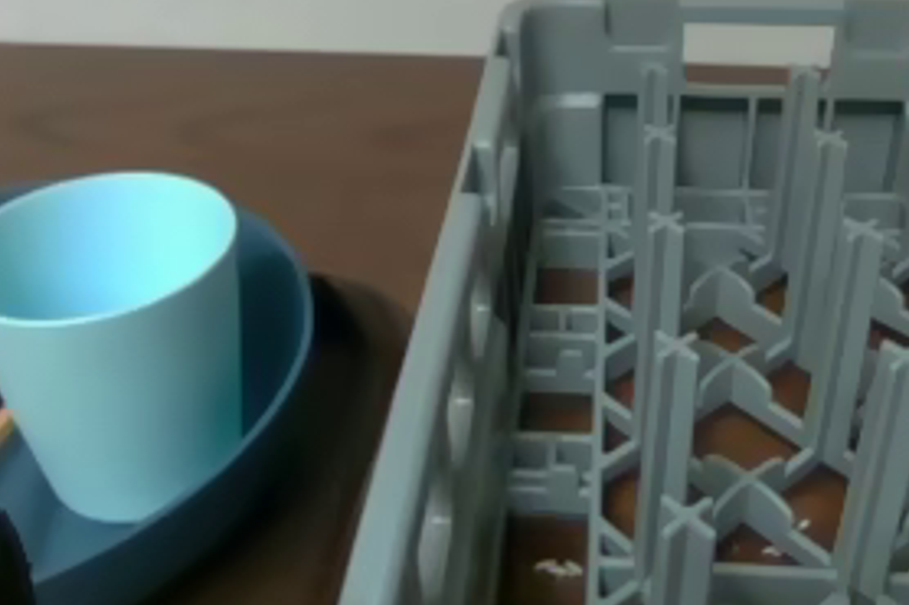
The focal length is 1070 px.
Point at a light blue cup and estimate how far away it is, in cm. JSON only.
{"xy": [89, 276], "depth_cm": 31.6}
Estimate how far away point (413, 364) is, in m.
0.180
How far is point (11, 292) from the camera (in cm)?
29.8
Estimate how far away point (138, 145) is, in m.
0.530
